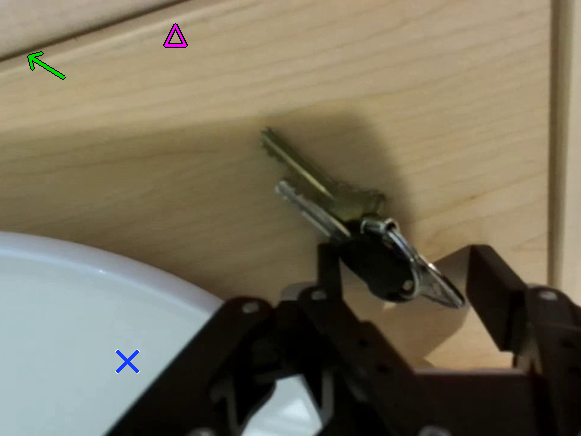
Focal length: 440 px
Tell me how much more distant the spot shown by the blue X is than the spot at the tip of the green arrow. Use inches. 2.0 in
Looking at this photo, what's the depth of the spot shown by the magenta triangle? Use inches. 5.0 in
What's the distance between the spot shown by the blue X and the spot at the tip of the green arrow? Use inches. 4.7 in
